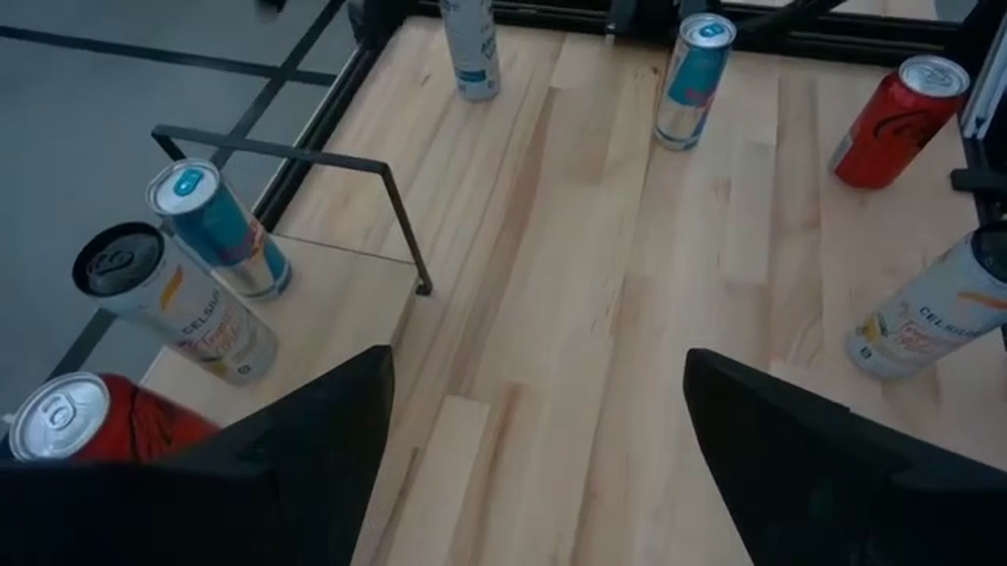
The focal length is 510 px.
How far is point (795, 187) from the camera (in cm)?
55.2
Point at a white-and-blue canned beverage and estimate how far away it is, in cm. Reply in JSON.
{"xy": [708, 32], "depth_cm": 48.3}
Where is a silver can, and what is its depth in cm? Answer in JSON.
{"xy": [137, 275], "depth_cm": 30.4}
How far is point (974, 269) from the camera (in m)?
0.322
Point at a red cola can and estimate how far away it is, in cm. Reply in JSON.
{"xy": [914, 102], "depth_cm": 45.7}
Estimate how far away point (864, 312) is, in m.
0.476
